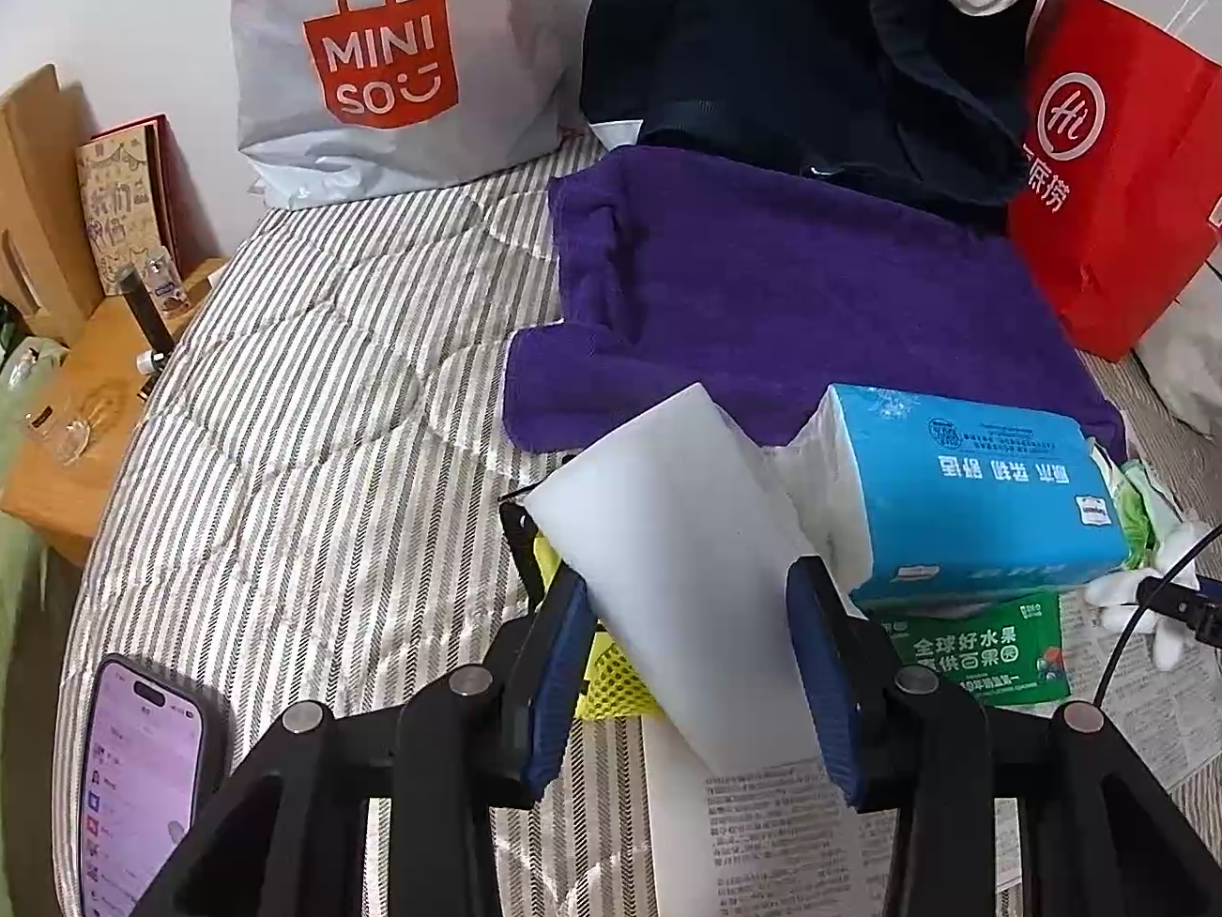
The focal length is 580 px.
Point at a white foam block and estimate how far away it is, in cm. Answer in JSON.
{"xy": [673, 533], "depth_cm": 11.8}
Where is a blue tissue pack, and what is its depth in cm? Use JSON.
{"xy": [973, 496], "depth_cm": 21.1}
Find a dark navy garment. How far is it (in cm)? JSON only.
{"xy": [795, 7], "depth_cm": 35.8}
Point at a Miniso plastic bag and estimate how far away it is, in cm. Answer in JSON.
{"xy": [382, 7], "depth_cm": 21.5}
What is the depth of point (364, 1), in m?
0.21
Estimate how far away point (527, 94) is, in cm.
34.6
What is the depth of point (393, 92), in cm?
26.9
